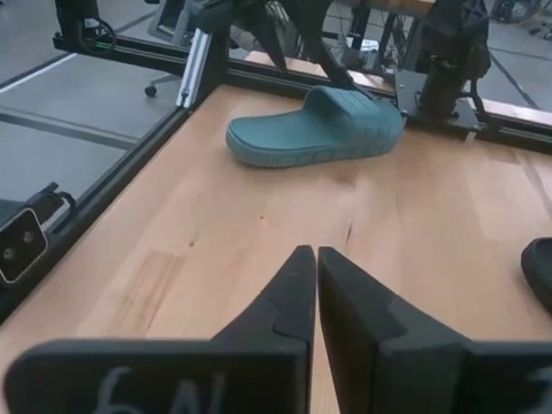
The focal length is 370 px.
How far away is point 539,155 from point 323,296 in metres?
0.629

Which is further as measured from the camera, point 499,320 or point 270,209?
point 270,209

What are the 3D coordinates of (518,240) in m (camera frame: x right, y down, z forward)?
(0.265, 0.037, 0.398)

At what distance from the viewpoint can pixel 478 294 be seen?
0.330 m

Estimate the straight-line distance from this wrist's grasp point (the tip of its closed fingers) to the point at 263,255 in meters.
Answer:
0.230

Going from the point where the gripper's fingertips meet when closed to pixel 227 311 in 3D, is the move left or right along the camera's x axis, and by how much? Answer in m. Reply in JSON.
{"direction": "left", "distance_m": 0.050}

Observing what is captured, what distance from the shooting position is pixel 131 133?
2.240m

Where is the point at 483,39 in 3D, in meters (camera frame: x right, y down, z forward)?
(0.284, -0.229, 0.498)

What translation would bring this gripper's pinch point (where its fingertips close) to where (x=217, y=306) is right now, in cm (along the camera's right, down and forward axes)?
(-5.8, 5.9, 17.9)

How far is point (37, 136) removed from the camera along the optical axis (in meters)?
2.116

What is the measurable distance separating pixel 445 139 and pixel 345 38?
3043mm

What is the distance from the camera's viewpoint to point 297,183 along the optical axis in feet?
1.406

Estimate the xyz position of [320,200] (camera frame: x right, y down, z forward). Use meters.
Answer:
(0.049, -0.007, 0.409)

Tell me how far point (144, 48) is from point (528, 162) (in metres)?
0.663

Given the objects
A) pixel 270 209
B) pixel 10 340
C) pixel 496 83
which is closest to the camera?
pixel 10 340

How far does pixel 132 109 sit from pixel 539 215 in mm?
2496

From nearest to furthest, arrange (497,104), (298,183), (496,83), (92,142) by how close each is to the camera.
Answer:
(298,183) < (497,104) < (92,142) < (496,83)

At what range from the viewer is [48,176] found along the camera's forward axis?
1849mm

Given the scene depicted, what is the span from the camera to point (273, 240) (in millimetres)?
352

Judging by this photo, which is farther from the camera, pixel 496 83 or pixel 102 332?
pixel 496 83

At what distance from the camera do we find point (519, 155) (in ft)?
1.827

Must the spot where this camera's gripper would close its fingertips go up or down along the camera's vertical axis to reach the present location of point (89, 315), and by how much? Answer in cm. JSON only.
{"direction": "down", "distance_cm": 6.0}

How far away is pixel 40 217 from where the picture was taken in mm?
291

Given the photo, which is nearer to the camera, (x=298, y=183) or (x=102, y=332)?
(x=102, y=332)

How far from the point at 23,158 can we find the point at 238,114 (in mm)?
1882

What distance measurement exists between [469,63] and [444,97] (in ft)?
0.193

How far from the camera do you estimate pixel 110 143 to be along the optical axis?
2.138 m
